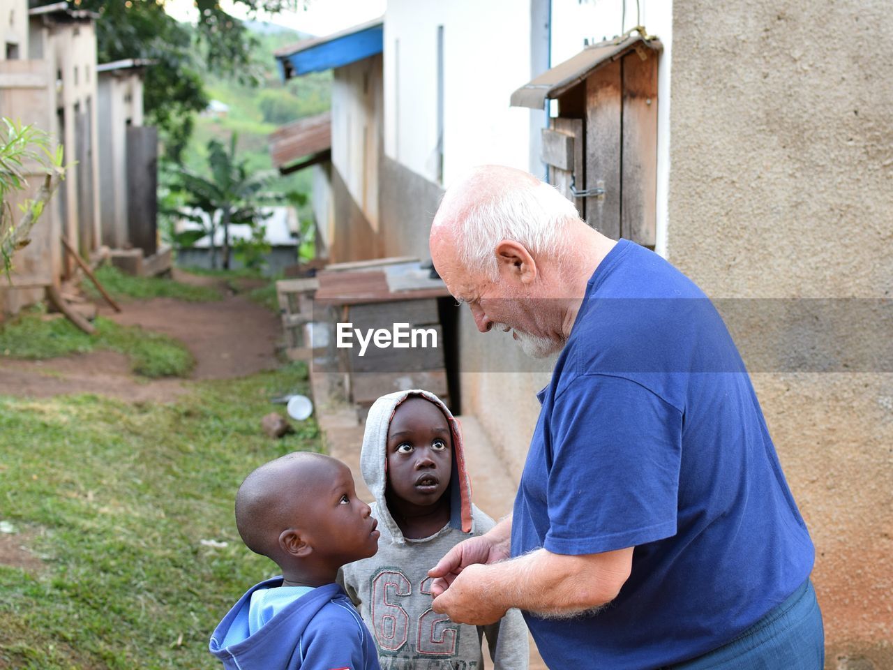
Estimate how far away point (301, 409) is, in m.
7.91
